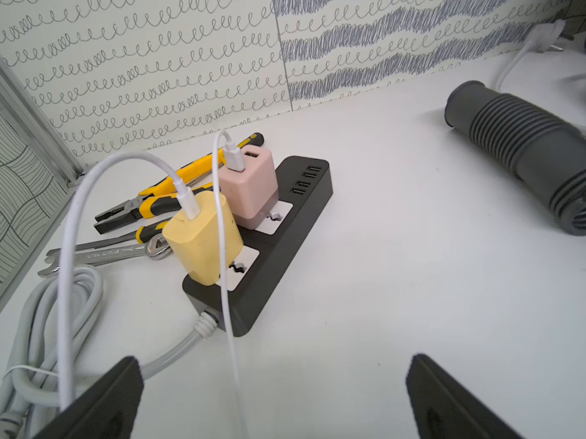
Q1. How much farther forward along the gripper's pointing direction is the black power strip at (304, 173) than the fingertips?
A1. Around 0.183 meters

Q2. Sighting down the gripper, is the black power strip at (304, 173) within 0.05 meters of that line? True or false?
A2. True

